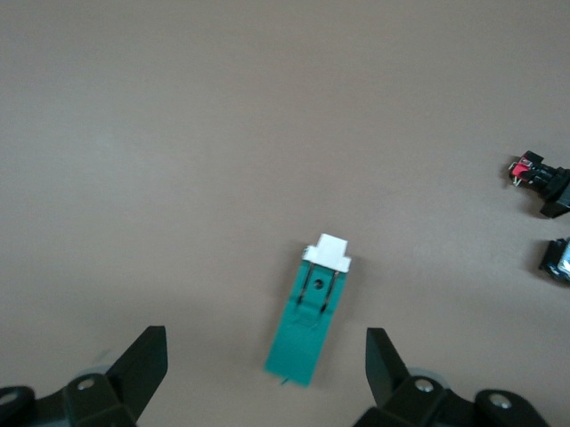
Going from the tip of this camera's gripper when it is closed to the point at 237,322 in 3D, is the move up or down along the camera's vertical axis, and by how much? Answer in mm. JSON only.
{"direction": "down", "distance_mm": 43}

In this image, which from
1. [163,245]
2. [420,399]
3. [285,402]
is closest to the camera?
[420,399]

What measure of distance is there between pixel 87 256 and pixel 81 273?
1.9 cm

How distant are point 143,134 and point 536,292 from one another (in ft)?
1.43

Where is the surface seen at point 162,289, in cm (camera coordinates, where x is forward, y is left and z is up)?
(35.5, 12.9, -7.4)

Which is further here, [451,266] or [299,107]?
[299,107]

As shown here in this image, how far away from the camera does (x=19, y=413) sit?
0.09 meters

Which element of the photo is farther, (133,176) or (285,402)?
(133,176)

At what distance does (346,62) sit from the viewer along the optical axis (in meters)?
0.38

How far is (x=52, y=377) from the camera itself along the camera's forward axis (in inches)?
13.71

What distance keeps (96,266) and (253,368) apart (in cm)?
19.6

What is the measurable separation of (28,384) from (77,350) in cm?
5.8

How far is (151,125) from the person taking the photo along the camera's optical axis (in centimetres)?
38.1

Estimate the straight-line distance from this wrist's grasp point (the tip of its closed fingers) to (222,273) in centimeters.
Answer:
19.8

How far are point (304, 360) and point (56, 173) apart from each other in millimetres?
332

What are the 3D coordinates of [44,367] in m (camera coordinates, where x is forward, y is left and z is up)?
(0.350, 0.248, -0.154)

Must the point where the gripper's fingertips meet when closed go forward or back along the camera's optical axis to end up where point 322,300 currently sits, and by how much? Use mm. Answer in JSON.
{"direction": "forward", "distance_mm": 133}

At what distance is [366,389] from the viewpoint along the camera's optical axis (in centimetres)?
33.0

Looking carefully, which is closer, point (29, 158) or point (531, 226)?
point (531, 226)

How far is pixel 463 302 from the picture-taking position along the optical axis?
336 mm

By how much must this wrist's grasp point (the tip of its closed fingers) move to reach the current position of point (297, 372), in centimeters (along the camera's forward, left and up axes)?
(14.4, -1.9, -7.7)

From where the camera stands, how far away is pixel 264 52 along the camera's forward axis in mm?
386

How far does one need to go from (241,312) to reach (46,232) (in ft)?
0.76

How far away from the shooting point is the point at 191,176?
1.214ft

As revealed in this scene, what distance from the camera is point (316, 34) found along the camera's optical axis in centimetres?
38.5

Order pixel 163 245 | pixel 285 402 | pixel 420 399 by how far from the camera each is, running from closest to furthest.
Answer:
pixel 420 399 < pixel 285 402 < pixel 163 245

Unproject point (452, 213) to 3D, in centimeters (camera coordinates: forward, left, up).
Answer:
(34.9, -16.8, 0.3)
